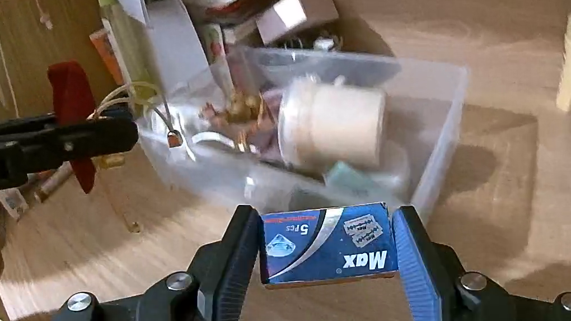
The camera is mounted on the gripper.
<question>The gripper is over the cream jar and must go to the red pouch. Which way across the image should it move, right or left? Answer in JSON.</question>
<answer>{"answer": "left"}</answer>
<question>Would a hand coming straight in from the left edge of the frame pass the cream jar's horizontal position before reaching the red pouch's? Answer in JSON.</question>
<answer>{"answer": "no"}</answer>
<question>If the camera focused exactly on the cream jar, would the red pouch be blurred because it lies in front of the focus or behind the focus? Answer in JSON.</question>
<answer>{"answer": "in front of the focus"}</answer>
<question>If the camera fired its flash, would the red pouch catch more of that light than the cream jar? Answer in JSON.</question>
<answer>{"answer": "yes"}</answer>
